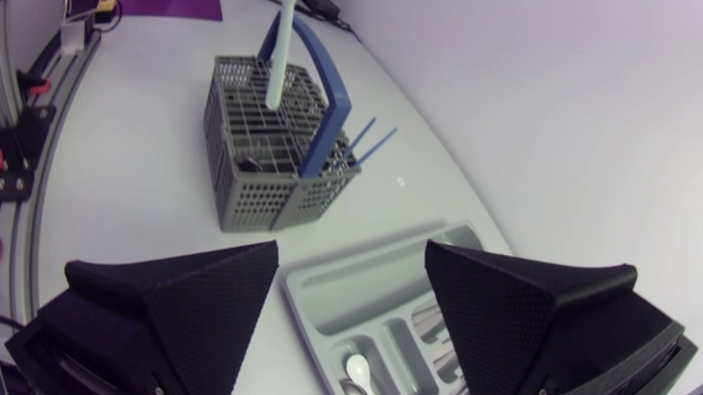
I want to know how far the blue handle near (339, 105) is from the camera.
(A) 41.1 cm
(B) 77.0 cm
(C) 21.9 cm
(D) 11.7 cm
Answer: C
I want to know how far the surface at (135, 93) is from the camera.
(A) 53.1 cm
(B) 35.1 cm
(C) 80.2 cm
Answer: B
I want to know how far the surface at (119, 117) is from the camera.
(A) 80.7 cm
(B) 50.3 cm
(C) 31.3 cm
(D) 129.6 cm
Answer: C
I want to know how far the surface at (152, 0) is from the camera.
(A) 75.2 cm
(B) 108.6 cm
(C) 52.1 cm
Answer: C
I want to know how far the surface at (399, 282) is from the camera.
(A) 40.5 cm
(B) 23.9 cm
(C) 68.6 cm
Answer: A
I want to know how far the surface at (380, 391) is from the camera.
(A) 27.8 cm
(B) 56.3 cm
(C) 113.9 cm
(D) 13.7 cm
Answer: A
